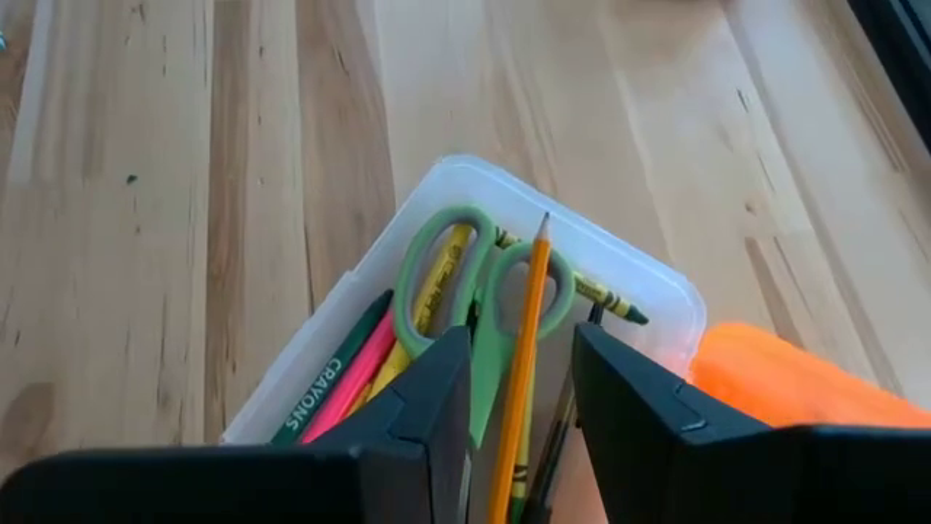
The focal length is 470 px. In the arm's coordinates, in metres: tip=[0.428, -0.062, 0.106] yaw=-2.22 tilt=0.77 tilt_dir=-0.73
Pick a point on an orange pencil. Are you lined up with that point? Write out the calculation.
Orange pencil: at (525, 351)
Going straight down, the gripper lands at: (486, 392)
Error right in the image ≈ 0.017 m
Error up in the image ≈ 0.016 m
Image right, in the arm's axes = (cos(yaw), sin(yaw)) = (cos(-2.22), sin(-2.22)) = (-0.605, -0.797)
Image up, in the arm's axes = (-sin(yaw), cos(yaw)) = (0.797, -0.605)
Move = error right × image right + error up × image up = 0.017 × (-0.605, -0.797) + 0.016 × (0.797, -0.605) = (0.002, -0.023) m
Target = tip + move = (0.428, -0.062) + (0.002, -0.023) = (0.430, -0.085) m
Distance to move = √(0.002² + (-0.023)²) = 0.023 m
Lined up (within 0.02 m)? 0.023 ≥ 0.02, so no
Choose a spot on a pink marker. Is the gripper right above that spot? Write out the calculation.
Pink marker: at (367, 363)
Going straight down, the gripper lands at: (486, 392)
Error right in the image ≈ -0.047 m
Error up in the image ≈ 0.013 m
Image right, in the arm's axes = (cos(yaw), sin(yaw)) = (cos(-2.22), sin(-2.22)) = (-0.605, -0.797)
Image up, in the arm's axes = (-sin(yaw), cos(yaw)) = (0.797, -0.605)
Move = error right × image right + error up × image up = -0.047 × (-0.605, -0.797) + 0.013 × (0.797, -0.605) = (0.039, 0.030) m
Target = tip + move = (0.428, -0.062) + (0.039, 0.030) = (0.467, -0.032) m
Distance to move = √(0.039² + 0.030²) = 0.049 m
Lined up (within 0.02 m)? 0.049 ≥ 0.02, so no
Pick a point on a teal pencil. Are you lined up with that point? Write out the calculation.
Teal pencil: at (293, 428)
Going straight down, the gripper lands at: (486, 392)
Error right in the image ≈ -0.075 m
Error up in the image ≈ -0.013 m
Image right, in the arm's axes = (cos(yaw), sin(yaw)) = (cos(-2.22), sin(-2.22)) = (-0.605, -0.797)
Image up, in the arm's axes = (-sin(yaw), cos(yaw)) = (0.797, -0.605)
Move = error right × image right + error up × image up = -0.075 × (-0.605, -0.797) + (-0.013) × (0.797, -0.605) = (0.035, 0.068) m
Target = tip + move = (0.428, -0.062) + (0.035, 0.068) = (0.463, 0.006) m
Distance to move = √(0.035² + 0.068²) = 0.076 m
Lined up (within 0.02 m)? 0.076 ≥ 0.02, so no
